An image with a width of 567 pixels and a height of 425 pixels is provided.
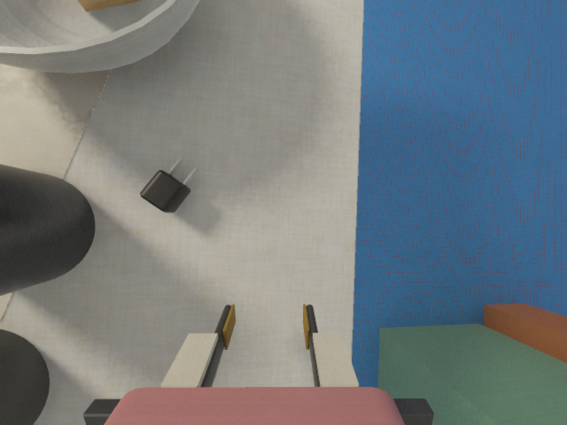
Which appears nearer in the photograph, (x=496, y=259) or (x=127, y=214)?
(x=127, y=214)

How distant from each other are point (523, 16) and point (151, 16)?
2.04 m

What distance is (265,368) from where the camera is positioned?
6.93 inches

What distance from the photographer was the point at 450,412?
64.2 centimetres

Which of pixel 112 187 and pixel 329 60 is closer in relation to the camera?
pixel 112 187

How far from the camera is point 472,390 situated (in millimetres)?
630

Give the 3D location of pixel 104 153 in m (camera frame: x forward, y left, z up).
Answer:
(0.160, 0.135, 0.044)

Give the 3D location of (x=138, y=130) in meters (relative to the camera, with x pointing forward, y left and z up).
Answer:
(0.164, 0.112, 0.063)

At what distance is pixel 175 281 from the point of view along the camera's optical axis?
16.6cm

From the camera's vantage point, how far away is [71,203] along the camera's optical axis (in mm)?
140

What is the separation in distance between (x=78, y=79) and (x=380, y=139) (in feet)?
3.57

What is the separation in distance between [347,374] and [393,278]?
1076 mm

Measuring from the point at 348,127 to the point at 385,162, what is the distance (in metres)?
0.94

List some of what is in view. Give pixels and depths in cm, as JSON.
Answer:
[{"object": "plug", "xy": [167, 189], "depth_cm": 14.8}]

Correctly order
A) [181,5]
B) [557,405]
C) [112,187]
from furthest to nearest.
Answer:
[557,405] > [112,187] > [181,5]

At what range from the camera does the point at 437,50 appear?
1.09 metres

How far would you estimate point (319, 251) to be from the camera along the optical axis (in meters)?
0.19

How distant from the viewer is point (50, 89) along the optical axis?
155 millimetres
